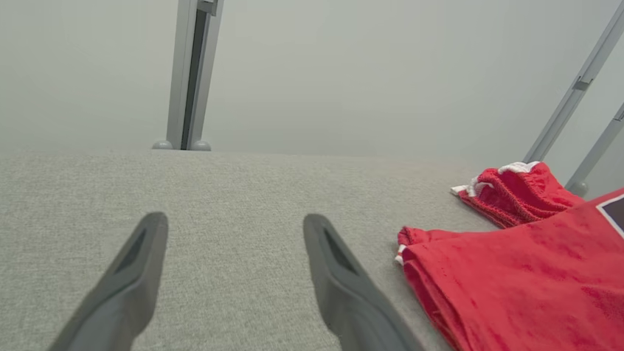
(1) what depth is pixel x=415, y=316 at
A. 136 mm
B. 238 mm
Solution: B. 238 mm
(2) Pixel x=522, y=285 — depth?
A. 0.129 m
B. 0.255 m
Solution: B. 0.255 m
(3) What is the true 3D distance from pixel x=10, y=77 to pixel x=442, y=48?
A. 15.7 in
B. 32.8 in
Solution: B. 32.8 in
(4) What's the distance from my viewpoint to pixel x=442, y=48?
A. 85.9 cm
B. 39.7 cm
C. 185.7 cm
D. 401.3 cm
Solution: A. 85.9 cm
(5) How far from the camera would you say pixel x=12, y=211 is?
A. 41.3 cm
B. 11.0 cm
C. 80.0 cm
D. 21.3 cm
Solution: D. 21.3 cm
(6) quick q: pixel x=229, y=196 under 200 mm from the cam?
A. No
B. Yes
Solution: A. No
